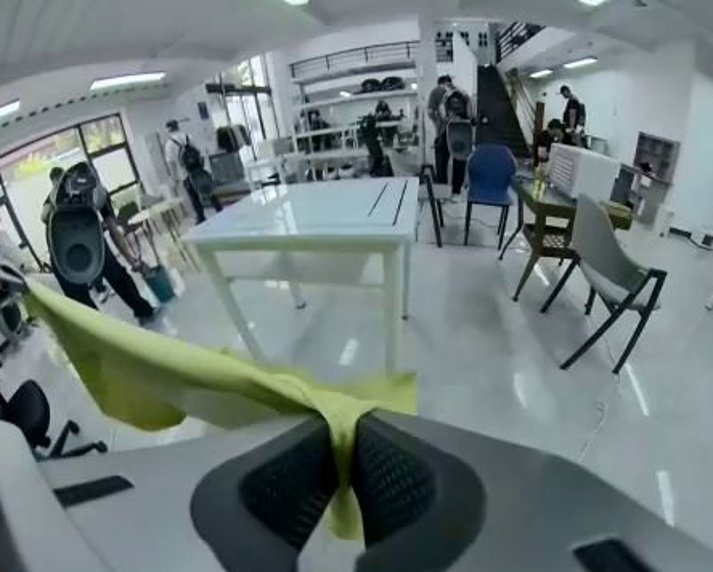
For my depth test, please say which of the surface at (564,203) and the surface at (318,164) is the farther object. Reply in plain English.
My answer is the surface at (318,164).

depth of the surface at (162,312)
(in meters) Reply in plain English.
About 2.1 meters from the camera.

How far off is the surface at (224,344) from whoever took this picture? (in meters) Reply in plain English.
That's 1.7 meters.

